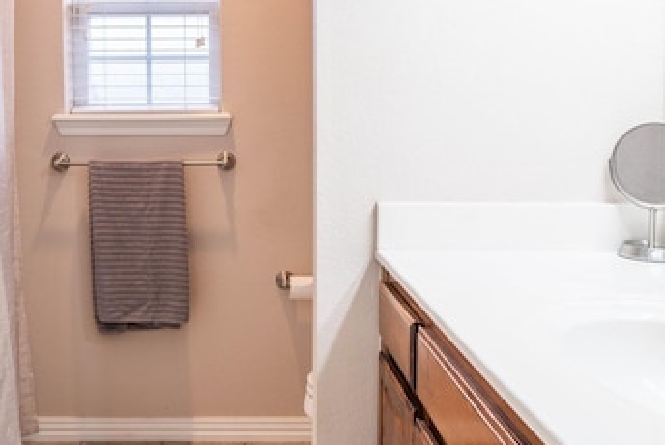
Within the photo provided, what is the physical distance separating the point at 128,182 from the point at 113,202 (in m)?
0.08

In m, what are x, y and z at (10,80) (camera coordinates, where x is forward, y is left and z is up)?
(1.62, 1.01, 0.44)

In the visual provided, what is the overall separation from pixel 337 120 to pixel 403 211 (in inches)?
9.2

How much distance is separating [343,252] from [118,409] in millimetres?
1255

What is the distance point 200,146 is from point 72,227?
1.76ft

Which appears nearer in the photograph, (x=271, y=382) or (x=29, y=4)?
(x=29, y=4)

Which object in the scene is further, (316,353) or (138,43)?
(138,43)

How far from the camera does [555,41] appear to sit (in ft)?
4.08

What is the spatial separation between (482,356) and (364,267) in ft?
1.87

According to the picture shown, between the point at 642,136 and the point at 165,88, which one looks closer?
the point at 642,136

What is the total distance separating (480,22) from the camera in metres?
1.21

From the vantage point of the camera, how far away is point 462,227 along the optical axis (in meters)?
1.26

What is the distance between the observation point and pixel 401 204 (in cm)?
124

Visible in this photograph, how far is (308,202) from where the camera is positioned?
6.58 feet

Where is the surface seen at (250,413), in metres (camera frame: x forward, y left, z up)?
(2.10, 0.31, -0.67)

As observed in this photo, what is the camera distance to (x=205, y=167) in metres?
1.93

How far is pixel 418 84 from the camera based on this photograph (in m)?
1.22

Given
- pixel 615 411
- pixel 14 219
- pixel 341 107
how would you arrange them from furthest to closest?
pixel 14 219, pixel 341 107, pixel 615 411

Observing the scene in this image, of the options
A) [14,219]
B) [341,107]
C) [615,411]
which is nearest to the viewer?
[615,411]

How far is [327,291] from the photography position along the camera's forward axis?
126 centimetres

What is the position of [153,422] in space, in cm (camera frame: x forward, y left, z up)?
(205, 65, -71)

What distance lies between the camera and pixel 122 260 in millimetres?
1872

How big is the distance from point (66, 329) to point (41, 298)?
14 cm
